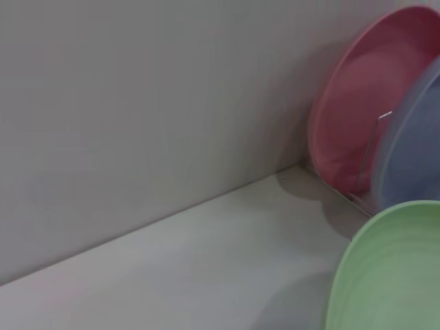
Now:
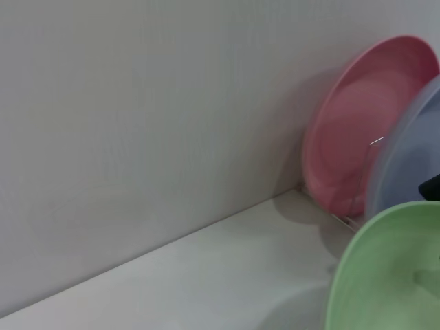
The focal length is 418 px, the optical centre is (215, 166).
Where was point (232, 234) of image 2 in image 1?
[234, 209]
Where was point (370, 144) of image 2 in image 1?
[379, 118]
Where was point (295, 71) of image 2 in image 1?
[302, 42]
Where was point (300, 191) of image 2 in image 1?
[304, 167]
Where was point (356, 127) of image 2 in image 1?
[363, 101]
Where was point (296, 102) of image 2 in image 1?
[302, 75]
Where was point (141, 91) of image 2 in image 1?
[143, 59]
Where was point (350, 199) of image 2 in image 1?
[355, 175]
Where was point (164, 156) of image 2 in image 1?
[166, 128]
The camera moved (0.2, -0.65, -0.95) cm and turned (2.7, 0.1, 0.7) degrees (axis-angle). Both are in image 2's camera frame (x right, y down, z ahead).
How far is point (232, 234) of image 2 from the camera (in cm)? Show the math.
Same point in image 1: (234, 209)
Lens distortion: small
With the camera's turn undone = (234, 209) rotated by (-2.7, -0.1, -0.7) degrees = (234, 229)
Disparity in y = 229 − 234 = -5 px, too small to triangulate
Depth ≈ 46.9 cm
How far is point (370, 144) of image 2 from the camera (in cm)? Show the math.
Same point in image 1: (379, 118)
Lens distortion: small
With the camera's turn undone = (379, 118) rotated by (-2.7, -0.1, -0.7) degrees = (377, 136)
Disparity in y = 136 − 144 = -8 px, too small to triangulate
Depth ≈ 47.3 cm
